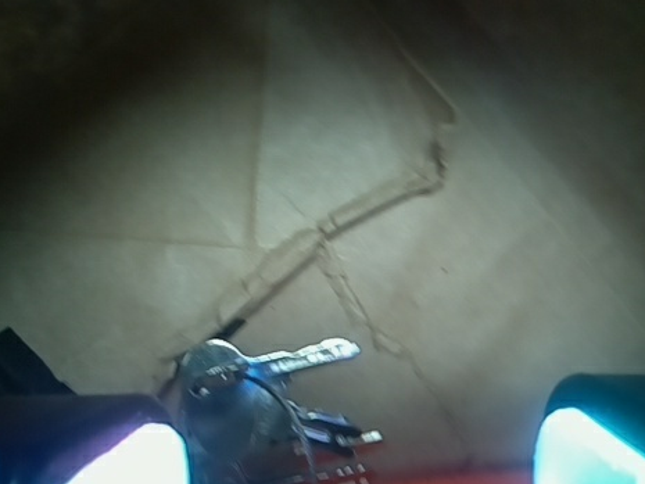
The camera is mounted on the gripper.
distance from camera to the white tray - Not in the image.
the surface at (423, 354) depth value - 13 cm.
